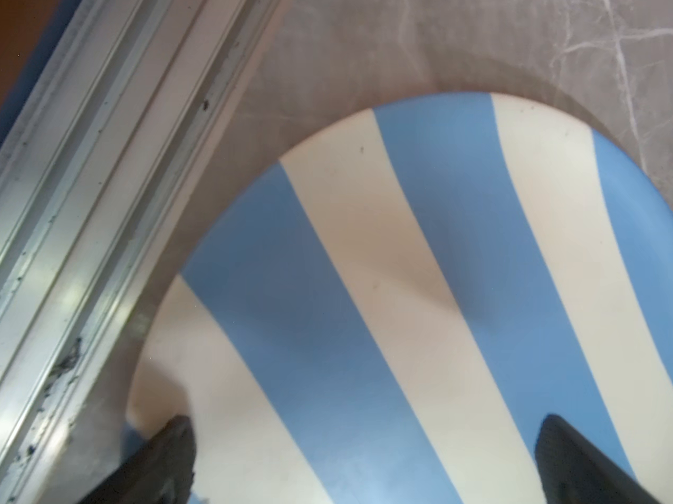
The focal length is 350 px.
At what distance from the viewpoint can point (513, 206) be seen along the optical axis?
4.35 inches

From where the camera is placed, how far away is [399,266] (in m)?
0.108

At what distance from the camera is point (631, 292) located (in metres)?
0.123

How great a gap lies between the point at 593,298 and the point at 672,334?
0.129 feet

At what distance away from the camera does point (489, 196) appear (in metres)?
0.109

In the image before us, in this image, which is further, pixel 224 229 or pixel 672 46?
pixel 672 46

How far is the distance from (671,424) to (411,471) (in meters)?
0.109

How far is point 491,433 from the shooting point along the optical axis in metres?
0.121

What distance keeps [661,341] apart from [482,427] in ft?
0.260

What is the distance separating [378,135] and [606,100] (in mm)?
92

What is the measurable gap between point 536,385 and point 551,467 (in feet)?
0.121

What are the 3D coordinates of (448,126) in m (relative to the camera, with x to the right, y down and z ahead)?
(0.034, -0.035, 0.102)

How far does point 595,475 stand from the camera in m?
0.072

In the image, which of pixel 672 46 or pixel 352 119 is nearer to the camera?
pixel 352 119

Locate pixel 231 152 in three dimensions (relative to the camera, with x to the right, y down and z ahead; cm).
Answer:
(-2.9, -2.7, 10.3)

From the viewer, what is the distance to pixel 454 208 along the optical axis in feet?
0.353

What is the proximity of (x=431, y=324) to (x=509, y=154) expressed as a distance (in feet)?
0.186

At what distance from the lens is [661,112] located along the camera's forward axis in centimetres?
12.4

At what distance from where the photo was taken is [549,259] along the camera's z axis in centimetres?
11.6

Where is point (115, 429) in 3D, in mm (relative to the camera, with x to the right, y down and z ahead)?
(-61, 46, 108)

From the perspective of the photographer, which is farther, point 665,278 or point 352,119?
point 665,278
